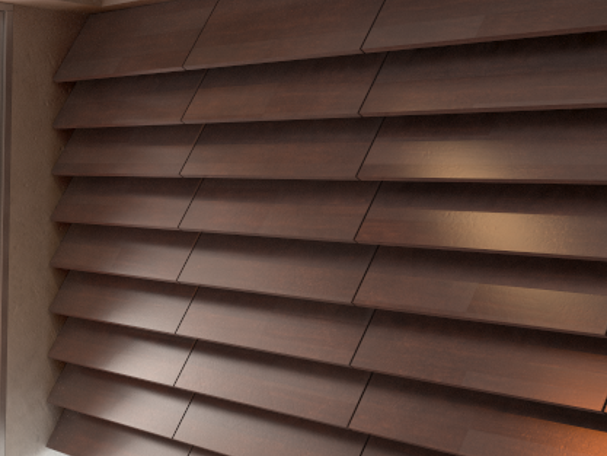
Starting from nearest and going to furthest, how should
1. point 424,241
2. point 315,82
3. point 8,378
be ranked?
point 424,241
point 315,82
point 8,378

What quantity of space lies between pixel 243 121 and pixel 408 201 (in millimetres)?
947

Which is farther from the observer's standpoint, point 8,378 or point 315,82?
point 8,378

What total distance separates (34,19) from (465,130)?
2401 millimetres

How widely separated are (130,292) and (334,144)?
4.43ft

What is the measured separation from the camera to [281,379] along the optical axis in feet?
14.0

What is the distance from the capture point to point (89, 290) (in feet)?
17.4

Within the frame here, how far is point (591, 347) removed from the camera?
325 centimetres

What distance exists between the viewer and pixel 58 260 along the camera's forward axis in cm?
540

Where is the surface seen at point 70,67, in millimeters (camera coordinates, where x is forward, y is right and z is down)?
(5365, -935, -645)

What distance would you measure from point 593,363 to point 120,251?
7.76 ft

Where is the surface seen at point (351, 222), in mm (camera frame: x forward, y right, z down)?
(3944, 148, -17)

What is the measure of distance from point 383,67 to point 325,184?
0.45 meters

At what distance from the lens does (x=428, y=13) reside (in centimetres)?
372

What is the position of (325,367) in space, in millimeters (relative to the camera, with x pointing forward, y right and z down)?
(4127, 71, 447)

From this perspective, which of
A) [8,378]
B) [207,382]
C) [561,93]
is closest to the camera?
[561,93]

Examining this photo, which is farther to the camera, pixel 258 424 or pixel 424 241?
pixel 258 424

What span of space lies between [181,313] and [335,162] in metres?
1.03

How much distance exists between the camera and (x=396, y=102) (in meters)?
3.77

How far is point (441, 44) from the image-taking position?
3613mm

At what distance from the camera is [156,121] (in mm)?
4787

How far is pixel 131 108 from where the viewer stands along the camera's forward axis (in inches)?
197

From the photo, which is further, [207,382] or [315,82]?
[207,382]
